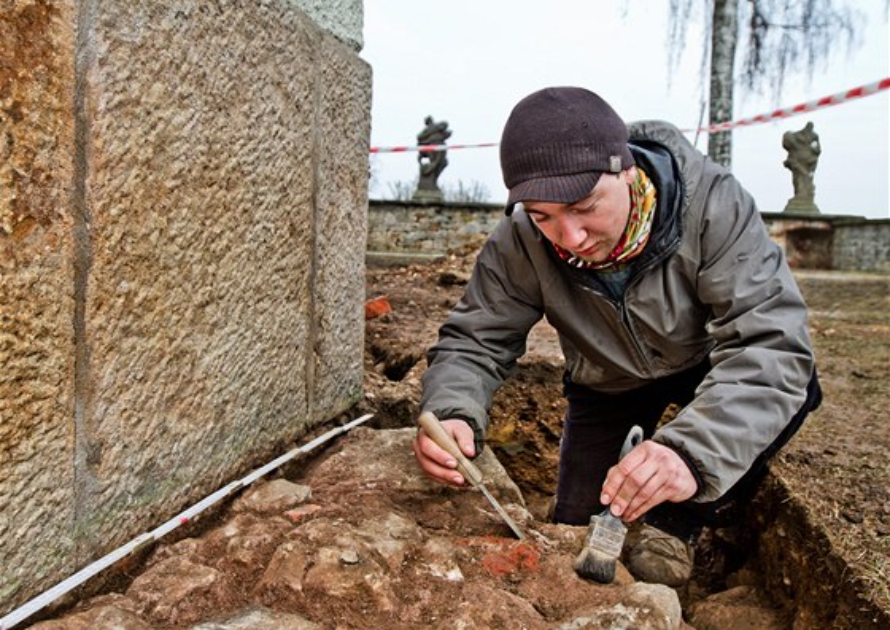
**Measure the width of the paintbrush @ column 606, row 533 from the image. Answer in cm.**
5.3 centimetres

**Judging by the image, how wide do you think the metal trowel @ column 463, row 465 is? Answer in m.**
0.023 metres

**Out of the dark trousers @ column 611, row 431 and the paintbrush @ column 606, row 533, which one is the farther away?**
the dark trousers

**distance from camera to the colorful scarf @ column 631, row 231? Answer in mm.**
1888 millimetres

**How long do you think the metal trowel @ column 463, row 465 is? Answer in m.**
0.247 metres

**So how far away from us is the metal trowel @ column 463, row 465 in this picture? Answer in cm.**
180.3 centimetres

